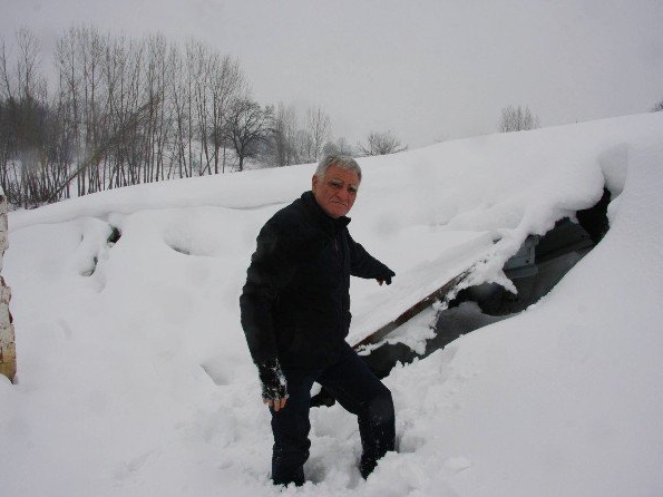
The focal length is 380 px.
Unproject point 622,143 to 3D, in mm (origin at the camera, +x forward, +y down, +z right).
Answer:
(3068, -874, 2417)

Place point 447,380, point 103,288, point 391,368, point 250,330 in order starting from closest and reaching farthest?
1. point 250,330
2. point 447,380
3. point 391,368
4. point 103,288

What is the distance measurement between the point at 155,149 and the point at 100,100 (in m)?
3.70

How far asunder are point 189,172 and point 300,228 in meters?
22.8

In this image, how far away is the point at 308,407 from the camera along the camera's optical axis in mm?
1769

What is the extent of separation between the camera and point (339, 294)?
1.78m

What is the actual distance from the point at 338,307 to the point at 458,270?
1.40 metres

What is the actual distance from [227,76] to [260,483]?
24031 mm

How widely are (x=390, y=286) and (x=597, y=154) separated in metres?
2.14

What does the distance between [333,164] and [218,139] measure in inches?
929

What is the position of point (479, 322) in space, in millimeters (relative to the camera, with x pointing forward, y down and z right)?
(3331, 661, 1323)

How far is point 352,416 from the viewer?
2.35 meters

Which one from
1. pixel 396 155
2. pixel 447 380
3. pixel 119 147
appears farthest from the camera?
pixel 119 147

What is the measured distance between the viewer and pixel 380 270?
230 centimetres

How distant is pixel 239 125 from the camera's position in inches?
1009

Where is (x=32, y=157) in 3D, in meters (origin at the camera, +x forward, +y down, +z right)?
(18.09, -4.23, -13.90)

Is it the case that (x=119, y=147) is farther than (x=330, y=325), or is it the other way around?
(x=119, y=147)

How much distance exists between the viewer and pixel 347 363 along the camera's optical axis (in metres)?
1.84

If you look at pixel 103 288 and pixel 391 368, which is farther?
pixel 103 288

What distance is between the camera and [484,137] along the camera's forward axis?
552 cm

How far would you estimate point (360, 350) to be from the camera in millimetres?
2696

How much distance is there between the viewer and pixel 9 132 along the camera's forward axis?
18.8 m

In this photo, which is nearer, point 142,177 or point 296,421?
point 296,421
